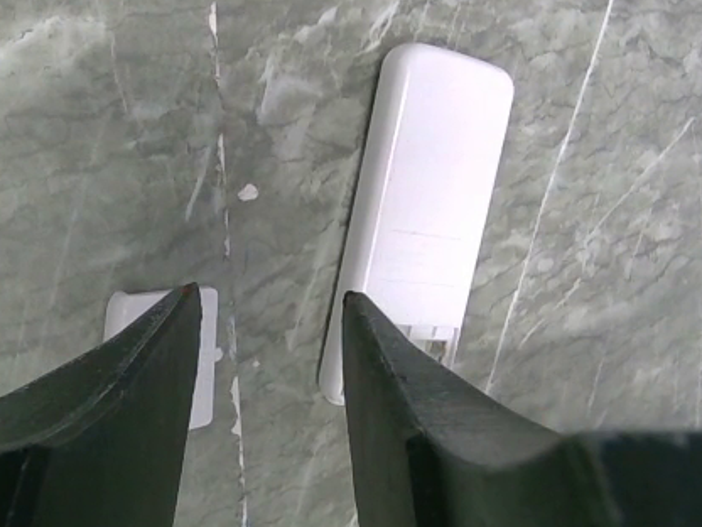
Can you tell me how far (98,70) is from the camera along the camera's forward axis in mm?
184

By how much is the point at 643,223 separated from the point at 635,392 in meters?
0.093

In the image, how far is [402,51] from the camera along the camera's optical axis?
0.224 meters

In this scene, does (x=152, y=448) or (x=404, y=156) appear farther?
(x=404, y=156)

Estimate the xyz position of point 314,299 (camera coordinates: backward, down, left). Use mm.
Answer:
(-243, 13, 14)

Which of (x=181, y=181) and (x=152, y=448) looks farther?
(x=181, y=181)

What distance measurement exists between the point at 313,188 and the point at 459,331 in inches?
3.28

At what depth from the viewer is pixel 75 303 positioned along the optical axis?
0.641 ft

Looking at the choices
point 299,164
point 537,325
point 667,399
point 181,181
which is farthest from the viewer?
point 667,399

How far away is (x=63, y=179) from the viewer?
18.5 centimetres

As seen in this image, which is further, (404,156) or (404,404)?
(404,156)

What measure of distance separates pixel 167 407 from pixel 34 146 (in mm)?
105

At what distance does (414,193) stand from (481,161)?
0.032 m

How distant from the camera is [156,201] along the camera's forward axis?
0.663 ft

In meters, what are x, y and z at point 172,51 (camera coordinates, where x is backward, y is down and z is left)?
(-0.194, -0.064, 0.054)

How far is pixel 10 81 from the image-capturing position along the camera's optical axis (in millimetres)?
172

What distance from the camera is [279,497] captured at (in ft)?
0.838

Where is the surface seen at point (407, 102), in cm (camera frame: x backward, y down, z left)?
(-22.4, -5.5, -1.9)

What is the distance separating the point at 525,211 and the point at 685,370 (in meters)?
0.172

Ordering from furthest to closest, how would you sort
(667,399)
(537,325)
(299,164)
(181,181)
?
(667,399) → (537,325) → (299,164) → (181,181)

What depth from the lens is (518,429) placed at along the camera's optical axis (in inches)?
3.08

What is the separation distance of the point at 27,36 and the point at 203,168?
0.064 meters

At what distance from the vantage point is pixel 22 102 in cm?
17.5
